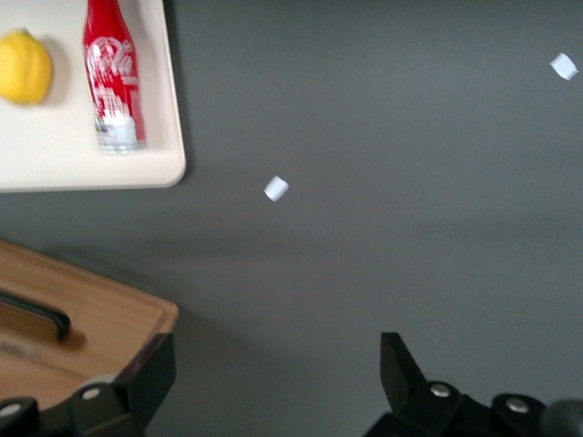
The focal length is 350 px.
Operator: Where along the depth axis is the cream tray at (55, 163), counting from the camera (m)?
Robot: approx. 0.45 metres
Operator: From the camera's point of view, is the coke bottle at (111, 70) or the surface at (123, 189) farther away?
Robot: the surface at (123, 189)
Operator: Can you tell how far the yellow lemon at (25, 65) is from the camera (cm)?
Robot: approx. 37 centimetres
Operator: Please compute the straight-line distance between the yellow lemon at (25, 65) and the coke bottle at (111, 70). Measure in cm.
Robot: approx. 10 centimetres
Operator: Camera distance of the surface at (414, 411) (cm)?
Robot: approx. 8 centimetres
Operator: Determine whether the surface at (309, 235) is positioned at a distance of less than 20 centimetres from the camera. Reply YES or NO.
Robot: NO
